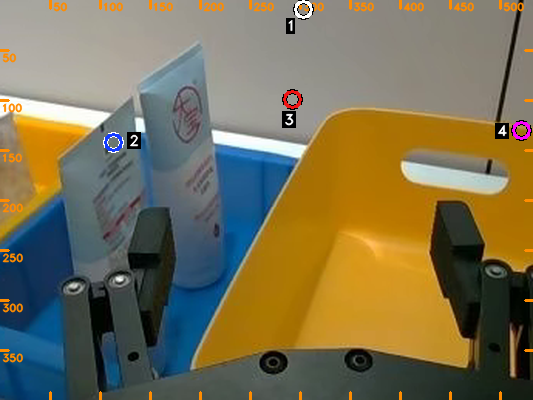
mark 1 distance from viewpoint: 22.4 in.
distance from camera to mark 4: 16.1 in.
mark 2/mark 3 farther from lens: Mark 3.
